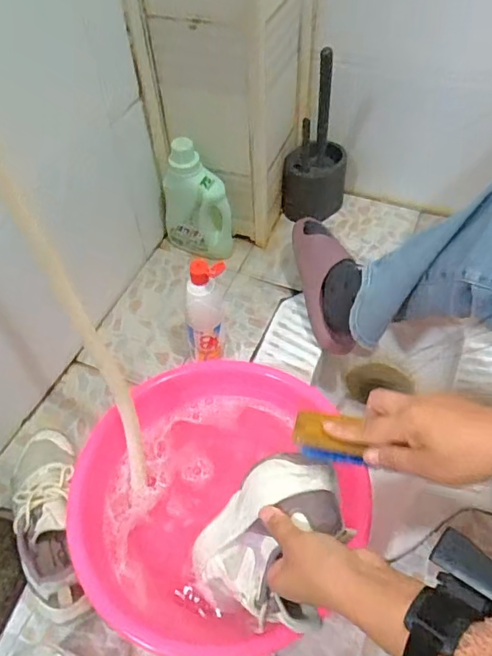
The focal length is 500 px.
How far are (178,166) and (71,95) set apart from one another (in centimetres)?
21.6

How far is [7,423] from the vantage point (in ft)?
2.567

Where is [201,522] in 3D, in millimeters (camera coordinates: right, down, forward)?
(-58, 255, 659)

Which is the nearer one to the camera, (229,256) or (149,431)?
(149,431)

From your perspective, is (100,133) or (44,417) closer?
(44,417)

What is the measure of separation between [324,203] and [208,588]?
82.3 cm

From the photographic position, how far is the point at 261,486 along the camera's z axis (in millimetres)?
484

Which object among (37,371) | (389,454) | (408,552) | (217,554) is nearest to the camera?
(389,454)

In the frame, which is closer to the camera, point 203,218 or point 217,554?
point 217,554

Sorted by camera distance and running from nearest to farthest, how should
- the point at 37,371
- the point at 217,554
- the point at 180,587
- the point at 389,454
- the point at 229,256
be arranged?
the point at 389,454 → the point at 217,554 → the point at 180,587 → the point at 37,371 → the point at 229,256

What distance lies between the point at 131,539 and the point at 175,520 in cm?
5.8

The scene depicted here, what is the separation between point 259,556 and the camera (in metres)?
0.468

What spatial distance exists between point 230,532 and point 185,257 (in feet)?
2.074

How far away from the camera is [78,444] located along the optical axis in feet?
2.564

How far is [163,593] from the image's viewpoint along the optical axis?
23.51 inches

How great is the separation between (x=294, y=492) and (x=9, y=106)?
80.3 cm

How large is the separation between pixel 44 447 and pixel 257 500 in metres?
0.378

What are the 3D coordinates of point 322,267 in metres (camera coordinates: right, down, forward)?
(0.134, -0.106, 0.884)

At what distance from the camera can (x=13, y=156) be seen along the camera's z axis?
90.7 cm

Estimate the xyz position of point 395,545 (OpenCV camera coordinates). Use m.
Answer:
(0.203, 0.294, 0.683)

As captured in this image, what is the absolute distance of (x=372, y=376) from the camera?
106.7 cm

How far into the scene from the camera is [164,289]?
978 millimetres

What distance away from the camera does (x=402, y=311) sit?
723mm
